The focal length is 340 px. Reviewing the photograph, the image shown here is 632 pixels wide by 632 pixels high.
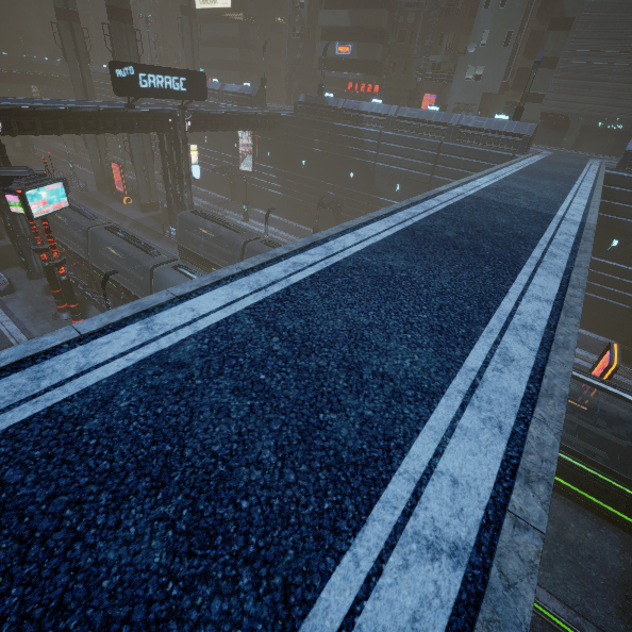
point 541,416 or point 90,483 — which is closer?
point 90,483

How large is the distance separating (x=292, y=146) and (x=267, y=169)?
16.6 ft

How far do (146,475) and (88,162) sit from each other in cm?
7316

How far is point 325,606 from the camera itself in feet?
7.12

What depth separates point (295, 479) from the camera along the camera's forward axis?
282 cm

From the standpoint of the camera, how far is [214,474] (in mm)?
2786

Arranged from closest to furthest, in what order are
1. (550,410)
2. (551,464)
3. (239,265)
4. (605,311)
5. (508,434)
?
1. (551,464)
2. (508,434)
3. (550,410)
4. (239,265)
5. (605,311)

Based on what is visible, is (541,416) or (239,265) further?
(239,265)

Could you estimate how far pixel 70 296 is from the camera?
67.5 ft

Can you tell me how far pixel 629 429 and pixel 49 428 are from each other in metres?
21.2

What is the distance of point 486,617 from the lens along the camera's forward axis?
220 centimetres

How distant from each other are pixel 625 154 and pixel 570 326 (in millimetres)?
27597

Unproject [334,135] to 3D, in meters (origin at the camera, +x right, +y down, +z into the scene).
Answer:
(1.95, -18.96, 35.29)

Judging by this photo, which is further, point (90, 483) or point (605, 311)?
point (605, 311)

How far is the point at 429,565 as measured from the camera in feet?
7.94

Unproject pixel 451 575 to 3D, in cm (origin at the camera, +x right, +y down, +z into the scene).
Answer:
(94, 179, 241)

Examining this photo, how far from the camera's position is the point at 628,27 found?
27769mm

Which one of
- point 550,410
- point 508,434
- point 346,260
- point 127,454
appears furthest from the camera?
point 346,260

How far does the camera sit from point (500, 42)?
33.9 metres

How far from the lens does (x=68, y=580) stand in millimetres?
2136

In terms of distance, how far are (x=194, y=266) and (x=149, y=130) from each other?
38.9 feet

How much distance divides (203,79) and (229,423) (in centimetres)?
3275

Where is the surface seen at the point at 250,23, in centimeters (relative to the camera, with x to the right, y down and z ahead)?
(-1019, -4549, 5175)
